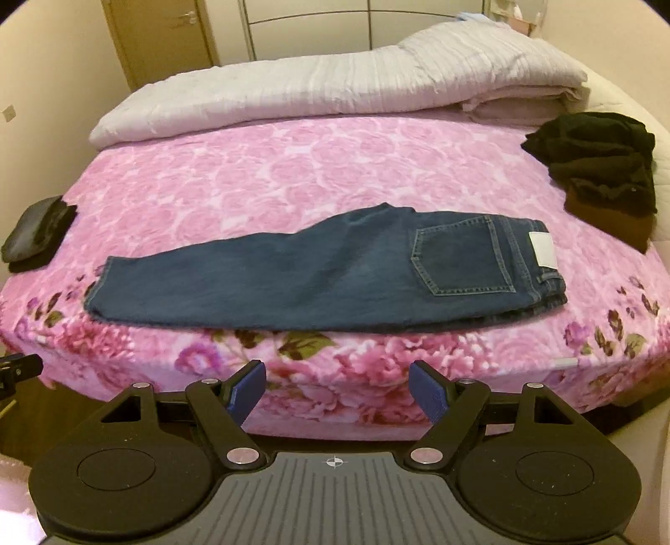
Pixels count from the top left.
Q1. Is the spot at 558,423 further back in the scene than the spot at 382,51? Answer yes or no.
A1. No.

Q2. Could you check if the spot at 292,151 is closer to the camera than 0.4 metres? Answer yes or no.
A2. No.

Q3. Report the point-to-point distance between the spot at 521,170 and the spot at 416,132.
A3. About 0.335 metres apart.

